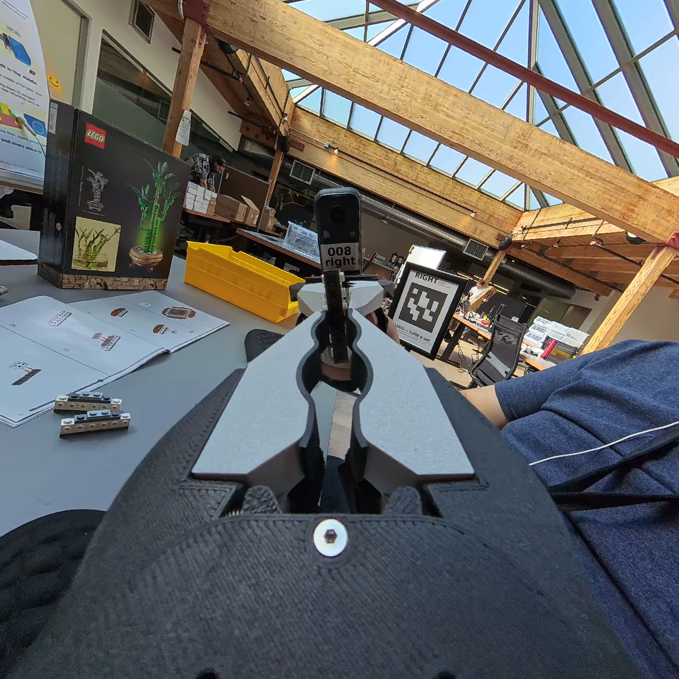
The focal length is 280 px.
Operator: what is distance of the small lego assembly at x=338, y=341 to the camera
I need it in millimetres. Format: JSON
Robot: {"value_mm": 145}
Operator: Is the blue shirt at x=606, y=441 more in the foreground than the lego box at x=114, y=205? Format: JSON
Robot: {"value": true}
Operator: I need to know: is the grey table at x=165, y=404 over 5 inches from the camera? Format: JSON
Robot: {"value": true}
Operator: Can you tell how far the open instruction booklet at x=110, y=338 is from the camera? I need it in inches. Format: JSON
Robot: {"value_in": 14.9}
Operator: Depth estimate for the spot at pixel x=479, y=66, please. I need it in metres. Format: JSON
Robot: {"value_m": 4.915}
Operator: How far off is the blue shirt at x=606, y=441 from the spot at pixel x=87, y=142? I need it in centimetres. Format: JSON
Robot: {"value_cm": 74.7}
